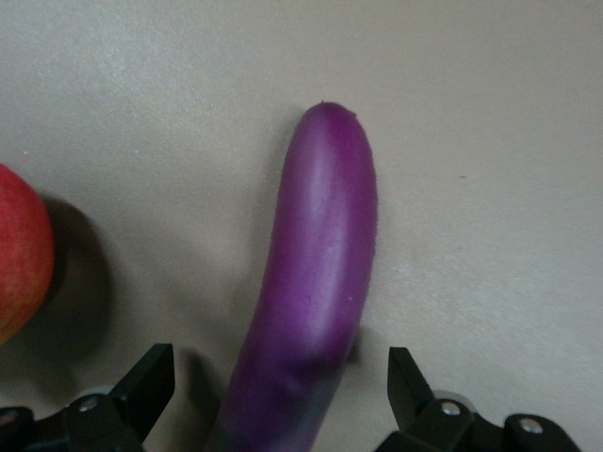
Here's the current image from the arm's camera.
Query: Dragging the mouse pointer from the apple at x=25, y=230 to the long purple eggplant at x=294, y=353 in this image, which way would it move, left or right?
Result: right
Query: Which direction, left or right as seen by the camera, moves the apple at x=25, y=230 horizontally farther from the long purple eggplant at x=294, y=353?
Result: left
